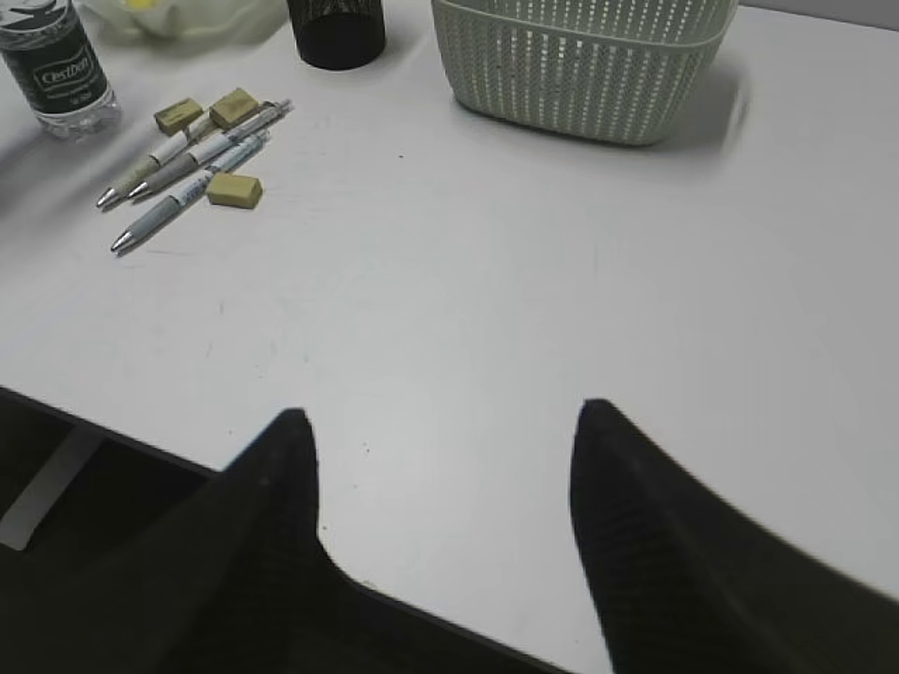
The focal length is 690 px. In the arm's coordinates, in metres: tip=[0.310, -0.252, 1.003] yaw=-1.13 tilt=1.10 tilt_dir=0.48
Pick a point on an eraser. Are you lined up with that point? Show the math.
Eraser: at (229, 190)
Where the gripper would land, going straight down: below the picture
Offset right in the picture ≈ -0.160 m
Offset up in the picture ≈ 0.315 m
Picture right, in the arm's axes = (cos(yaw), sin(yaw)) = (cos(-1.13), sin(-1.13)) = (0.427, -0.904)
Picture up, in the arm's axes = (-sin(yaw), cos(yaw)) = (0.904, 0.427)
Move = offset right × picture right + offset up × picture up = -0.160 × (0.427, -0.904) + 0.315 × (0.904, 0.427) = (0.216, 0.279) m
Target = tip + move = (0.310, -0.252) + (0.216, 0.279) = (0.526, 0.027) m
Length of the move = √(0.216² + 0.279²) = 0.353 m
Lined up (within 0.02 m)? 0.353 ≥ 0.02, so no
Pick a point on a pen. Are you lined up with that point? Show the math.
Pen: at (191, 190)
Where the gripper would land, going straight down: below the picture
Offset right in the picture ≈ -0.189 m
Offset up in the picture ≈ 0.324 m
Picture right, in the arm's axes = (cos(yaw), sin(yaw)) = (cos(-1.13), sin(-1.13)) = (0.427, -0.904)
Picture up, in the arm's axes = (-sin(yaw), cos(yaw)) = (0.904, 0.427)
Move = offset right × picture right + offset up × picture up = -0.189 × (0.427, -0.904) + 0.324 × (0.904, 0.427) = (0.212, 0.309) m
Target = tip + move = (0.310, -0.252) + (0.212, 0.309) = (0.522, 0.057) m
Length of the move = √(0.212² + 0.309²) = 0.375 m
Lined up (within 0.02 m)? 0.375 ≥ 0.02, so no
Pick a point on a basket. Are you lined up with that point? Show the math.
Basket: at (610, 70)
Where the gripper would land, going straight down: below the picture
Offset right in the picture ≈ 0.105 m
Offset up in the picture ≈ 0.350 m
Picture right, in the arm's axes = (cos(yaw), sin(yaw)) = (cos(-1.13), sin(-1.13)) = (0.427, -0.904)
Picture up, in the arm's axes = (-sin(yaw), cos(yaw)) = (0.904, 0.427)
Move = offset right × picture right + offset up × picture up = 0.105 × (0.427, -0.904) + 0.350 × (0.904, 0.427) = (0.361, 0.055) m
Target = tip + move = (0.310, -0.252) + (0.361, 0.055) = (0.671, -0.197) m
Length of the move = √(0.361² + 0.055²) = 0.365 m
Lined up (within 0.02 m)? 0.365 ≥ 0.02, so no
